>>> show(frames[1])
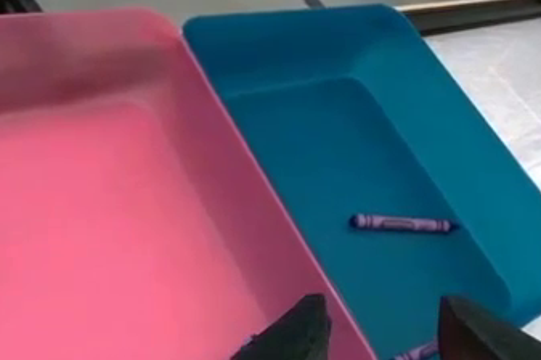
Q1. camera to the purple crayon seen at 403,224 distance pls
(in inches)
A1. 15.0 in

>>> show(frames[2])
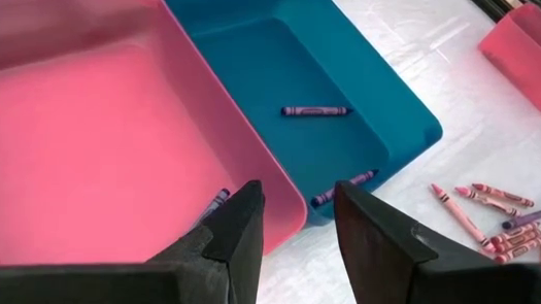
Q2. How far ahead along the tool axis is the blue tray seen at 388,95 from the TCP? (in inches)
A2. 10.7 in

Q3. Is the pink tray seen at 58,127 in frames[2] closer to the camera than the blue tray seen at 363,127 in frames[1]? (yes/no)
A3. Yes

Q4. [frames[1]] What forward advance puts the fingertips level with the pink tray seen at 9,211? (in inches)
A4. 6.3 in

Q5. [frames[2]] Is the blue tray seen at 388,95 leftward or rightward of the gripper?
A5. Right

